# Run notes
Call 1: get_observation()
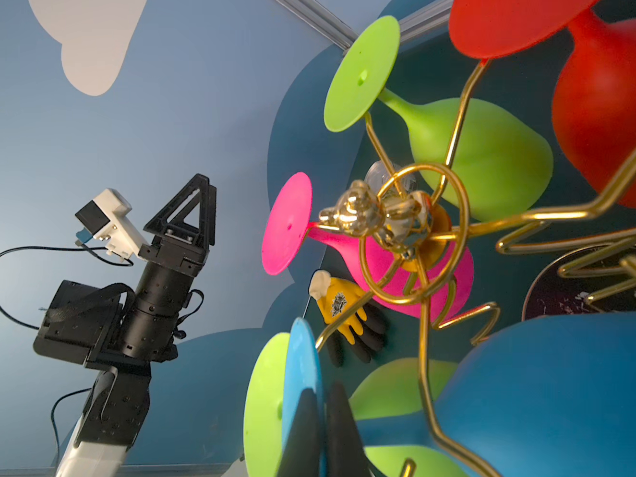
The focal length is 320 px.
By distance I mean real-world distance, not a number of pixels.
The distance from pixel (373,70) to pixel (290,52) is 0.589 metres.
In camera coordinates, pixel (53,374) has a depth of 0.629 metres.
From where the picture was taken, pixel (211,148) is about 0.672 metres away.
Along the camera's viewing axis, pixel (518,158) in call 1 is 0.236 metres out.
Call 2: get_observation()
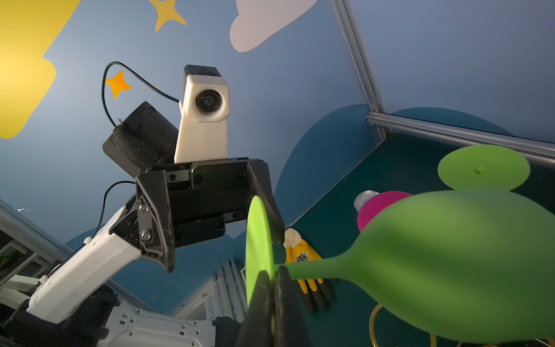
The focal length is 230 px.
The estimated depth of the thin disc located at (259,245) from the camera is 0.106 metres.
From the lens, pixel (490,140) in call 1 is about 0.231 metres away.
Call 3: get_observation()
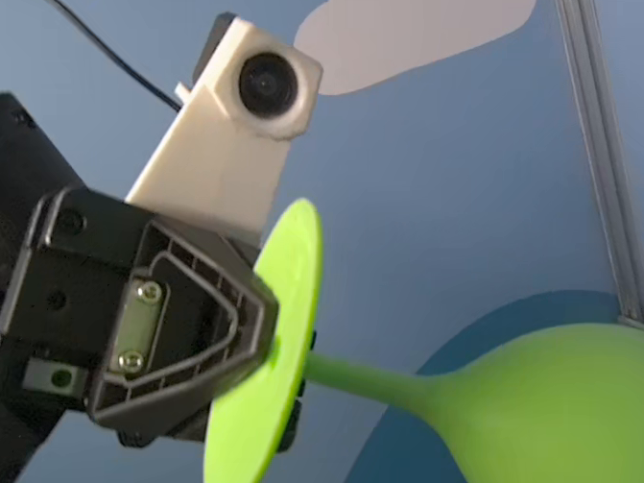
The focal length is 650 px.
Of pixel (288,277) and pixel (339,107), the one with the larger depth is pixel (339,107).
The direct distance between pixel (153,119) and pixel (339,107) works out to 0.185 metres.
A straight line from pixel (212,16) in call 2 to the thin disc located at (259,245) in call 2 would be 0.629 metres long.
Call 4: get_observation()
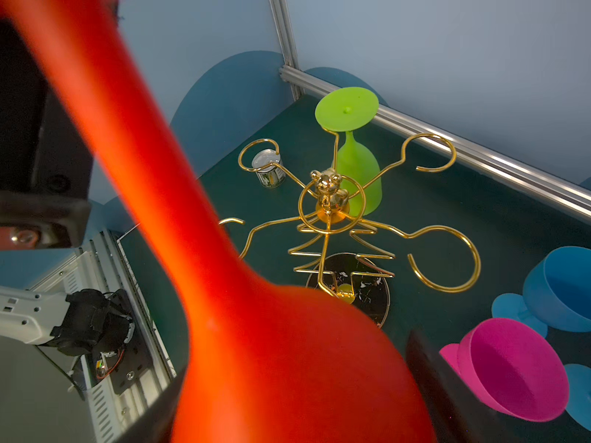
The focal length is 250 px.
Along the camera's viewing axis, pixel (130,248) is 0.680 metres out.
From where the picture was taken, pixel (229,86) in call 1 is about 0.662 metres away.
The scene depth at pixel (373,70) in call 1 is 0.202 metres.
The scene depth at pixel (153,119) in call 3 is 0.699 metres.
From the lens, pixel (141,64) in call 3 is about 0.691 metres away.
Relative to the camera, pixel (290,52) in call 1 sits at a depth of 0.704 metres.
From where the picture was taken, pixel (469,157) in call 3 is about 0.784 metres away.
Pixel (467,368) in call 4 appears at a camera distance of 0.271 metres.
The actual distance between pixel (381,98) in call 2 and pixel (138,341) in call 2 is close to 0.887 metres.
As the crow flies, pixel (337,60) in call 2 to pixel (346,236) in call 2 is 0.512 metres.
